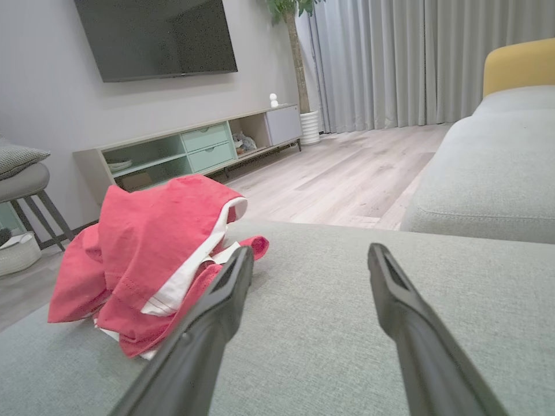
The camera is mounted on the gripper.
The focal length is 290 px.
- How much distance separates the camera from pixel 547,43 (feet)? A rough figure will do.
- 6 feet
- What's the camera-distance offset of pixel 509,43 beyond pixel 301,333 (feet)? A rough figure will do.
- 7 feet
- how far away is pixel 458,72 from pixel 166,273
I need it in feet. A rough figure will do.
- 12 feet
- farther from camera: pixel 458,72 or pixel 97,179?
- Pixel 458,72
- How far off is pixel 166,273 from whoever took this picture (feet)? A rough figure will do.
- 1 foot
- What is the distance between pixel 509,43 and pixel 547,43, measured point to point (feet)? A rough figure will do.
- 3 feet
